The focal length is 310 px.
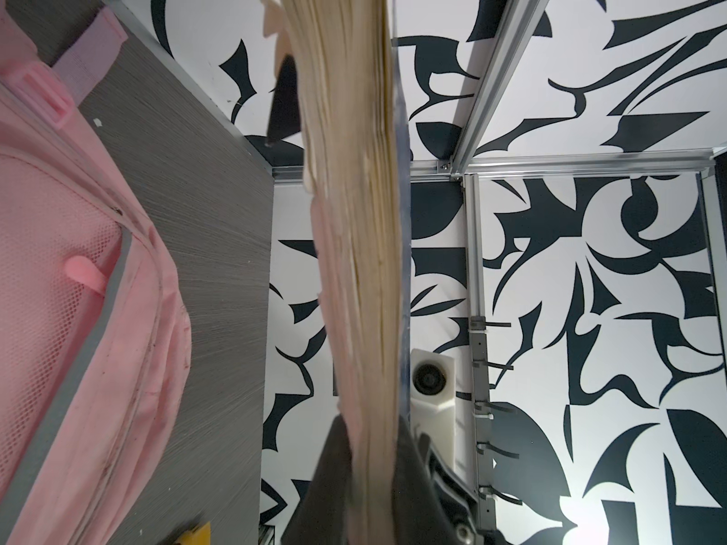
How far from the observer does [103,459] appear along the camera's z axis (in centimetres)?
21.0

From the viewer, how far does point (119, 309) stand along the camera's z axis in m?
0.21

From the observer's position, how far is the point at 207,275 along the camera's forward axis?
0.44m

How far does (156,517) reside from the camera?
35.1 centimetres

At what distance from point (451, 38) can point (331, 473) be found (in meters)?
0.46

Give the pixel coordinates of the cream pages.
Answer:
(353, 236)

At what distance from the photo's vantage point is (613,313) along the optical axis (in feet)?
2.09

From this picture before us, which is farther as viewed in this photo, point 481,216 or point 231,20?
point 481,216

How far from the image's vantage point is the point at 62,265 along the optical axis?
0.18 meters

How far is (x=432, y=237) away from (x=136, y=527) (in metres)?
0.62

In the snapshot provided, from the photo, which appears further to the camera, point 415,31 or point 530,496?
point 530,496

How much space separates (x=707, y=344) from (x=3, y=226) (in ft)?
3.28

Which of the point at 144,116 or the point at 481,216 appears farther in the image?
the point at 481,216

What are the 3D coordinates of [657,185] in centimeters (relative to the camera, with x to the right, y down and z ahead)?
(63.8, -17.8, 65.1)

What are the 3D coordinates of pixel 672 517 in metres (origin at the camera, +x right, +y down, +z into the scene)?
(0.588, 0.436, 0.592)

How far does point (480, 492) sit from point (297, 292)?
53.2cm

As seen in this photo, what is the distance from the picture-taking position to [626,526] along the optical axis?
599 millimetres

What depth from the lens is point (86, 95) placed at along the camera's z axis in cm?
25.8
